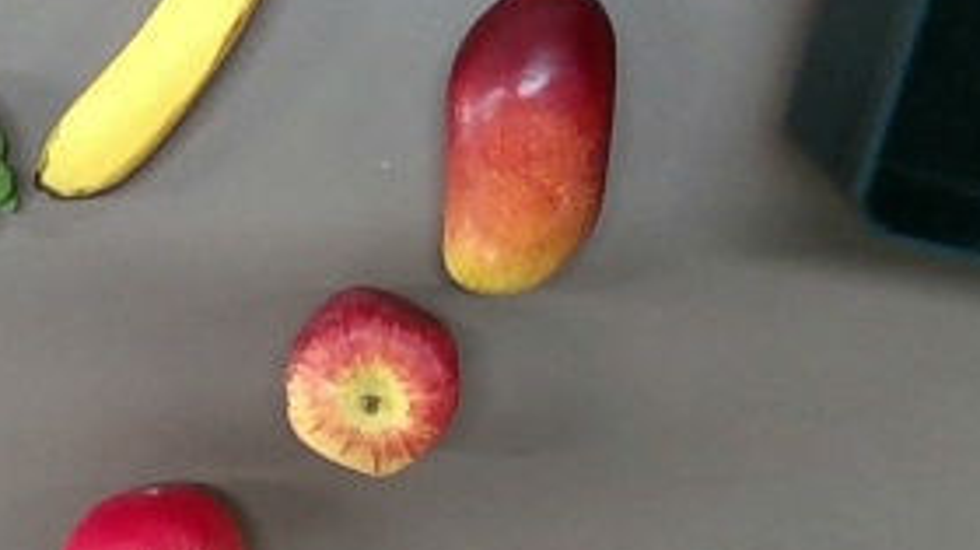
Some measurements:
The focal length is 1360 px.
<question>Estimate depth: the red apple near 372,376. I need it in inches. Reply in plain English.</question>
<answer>Somewhere near 20.0 in.</answer>
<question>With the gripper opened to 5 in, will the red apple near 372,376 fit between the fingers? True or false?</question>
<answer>True.</answer>
